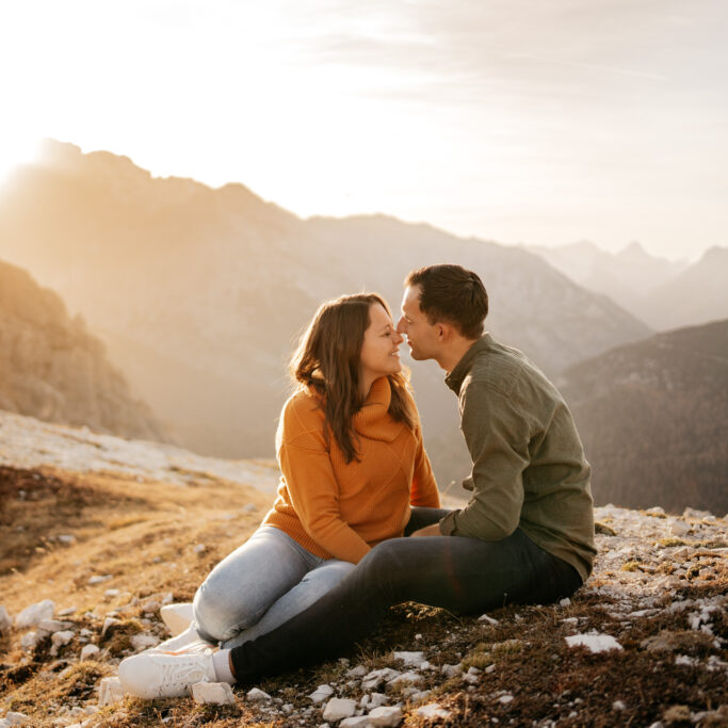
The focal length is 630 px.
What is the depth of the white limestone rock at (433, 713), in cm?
404.3
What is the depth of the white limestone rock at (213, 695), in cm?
494.1
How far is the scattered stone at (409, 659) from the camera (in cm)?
509.8
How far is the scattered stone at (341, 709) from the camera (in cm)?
449.6
